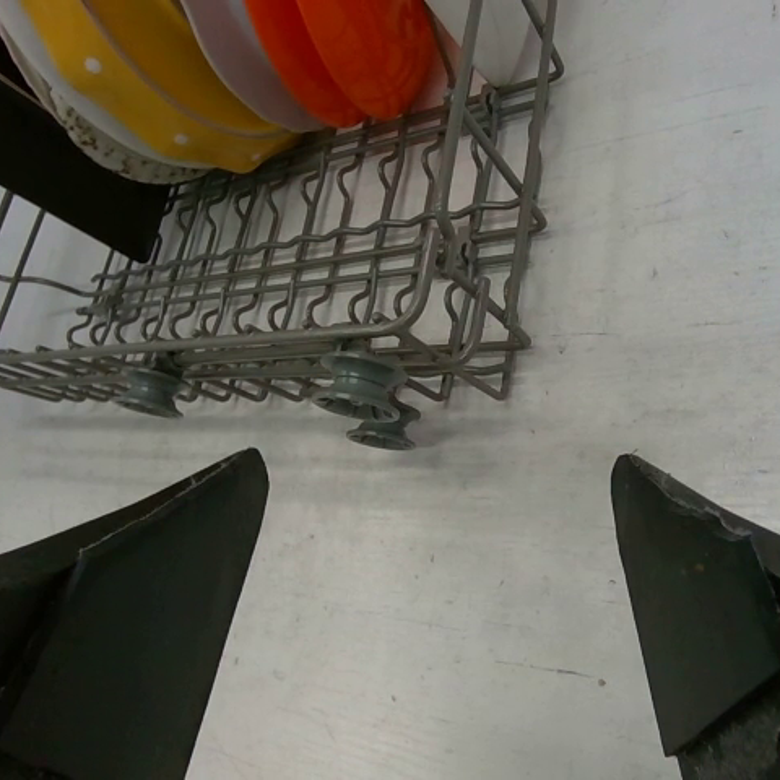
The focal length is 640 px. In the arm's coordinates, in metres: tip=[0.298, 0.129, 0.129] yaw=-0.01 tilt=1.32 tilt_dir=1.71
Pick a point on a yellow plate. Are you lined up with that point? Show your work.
Yellow plate: at (93, 69)
Where the gripper would land, going straight down: (600, 544)
Gap right in the image ≈ -0.172 m
Gap up in the image ≈ 0.203 m
Image right, in the arm's axes = (cos(yaw), sin(yaw)) = (cos(-0.01), sin(-0.01)) = (1.000, -0.010)
Image up, in the arm's axes = (-sin(yaw), cos(yaw)) = (0.010, 1.000)
Move = gap right × image right + gap up × image up = -0.172 × (1.000, -0.010) + 0.203 × (0.010, 1.000) = (-0.170, 0.205) m
Target = tip + move = (0.298, 0.129) + (-0.170, 0.205) = (0.128, 0.334) m
Length of the move = √((-0.170)² + 0.205²) = 0.266 m
Lined up (within 0.02 m)? 0.266 ≥ 0.02, so no
